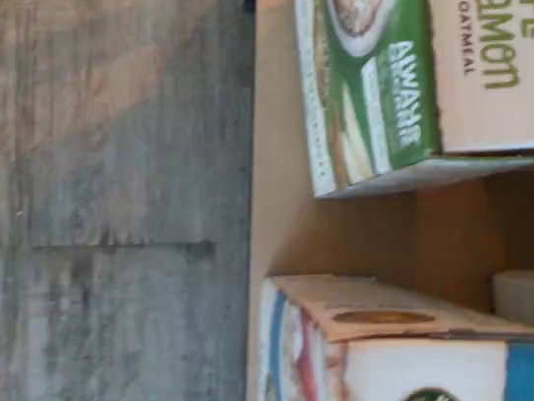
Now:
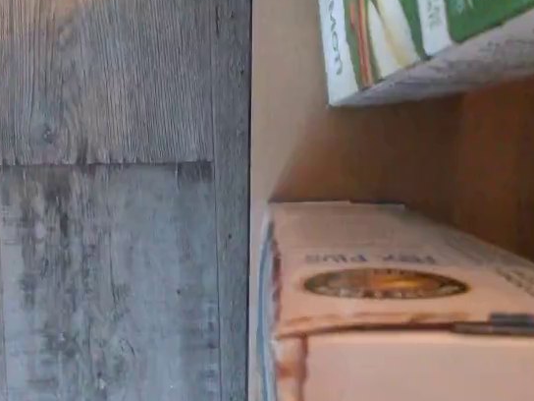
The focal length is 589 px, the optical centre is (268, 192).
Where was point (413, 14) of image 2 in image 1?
[370, 148]
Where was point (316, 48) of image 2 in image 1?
[304, 154]
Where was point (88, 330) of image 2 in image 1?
[102, 395]
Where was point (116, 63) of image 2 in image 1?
[137, 161]
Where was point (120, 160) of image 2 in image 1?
[137, 241]
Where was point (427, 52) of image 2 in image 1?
[378, 171]
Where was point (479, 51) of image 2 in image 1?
[409, 174]
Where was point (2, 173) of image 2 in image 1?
[35, 253]
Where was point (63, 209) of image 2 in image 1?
[85, 285]
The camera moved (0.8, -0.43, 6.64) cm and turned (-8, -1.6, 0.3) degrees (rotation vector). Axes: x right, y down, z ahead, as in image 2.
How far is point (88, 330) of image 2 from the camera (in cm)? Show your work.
Match in image 1: (102, 395)
Lens distortion: small
Without the rotation = (102, 395) rotated by (8, 1.6, -0.3) degrees = (126, 306)
Shift in x = 126 - 88 = 38 px
Pixels from centre = 126 - 268 = -142 px
Depth = (focal length * move right - pixels from centre * move ahead) / shift = (589 * 0.8 - (-142) * 6.64) / 38 = (471.2 - (-942.88)) / 38 = 1414.08 / 38 = 37.2 cm
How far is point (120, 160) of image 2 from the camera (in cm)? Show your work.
Match in image 1: (137, 241)
Lens distortion: small
Without the rotation = (137, 241) rotated by (8, 1.6, -0.3) degrees = (154, 159)
Shift in x = 154 - 120 = 34 px
Pixels from centre = 154 - 268 = -114 px
Depth = (focal length * move right - pixels from centre * move ahead) / shift = (589 * 0.8 - (-114) * 6.64) / 34 = (471.2 - (-756.96)) / 34 = 1228.16 / 34 = 36.1 cm
